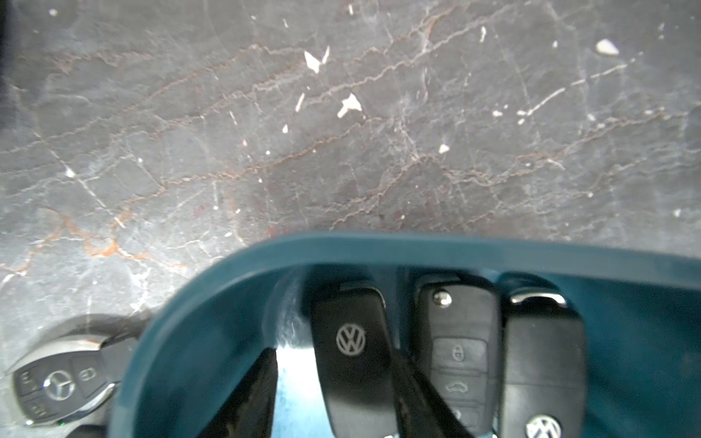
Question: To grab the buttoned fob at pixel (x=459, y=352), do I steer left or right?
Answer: right

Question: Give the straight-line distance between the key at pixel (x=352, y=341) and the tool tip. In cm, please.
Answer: 0.8 centimeters

